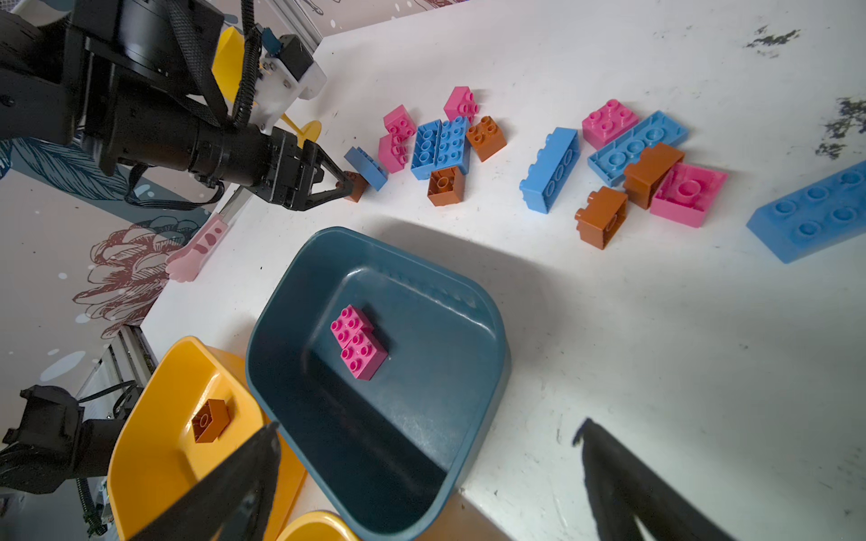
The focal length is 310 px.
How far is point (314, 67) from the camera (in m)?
0.306
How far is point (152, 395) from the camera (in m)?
0.369
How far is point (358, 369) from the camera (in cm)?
28.1
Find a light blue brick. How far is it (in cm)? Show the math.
Pixel: (359, 158)
Opposite edges: (349, 150), (384, 183)
Size in the image = sqrt((384 - 349)**2 + (183 - 150)**2) = 48 px
Real size ~ 6.6 cm
Depth = focal length * real size / size in the image = 310 * 6.6 / 48 = 42.6 cm
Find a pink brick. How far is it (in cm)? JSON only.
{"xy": [690, 188], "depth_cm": 21.7}
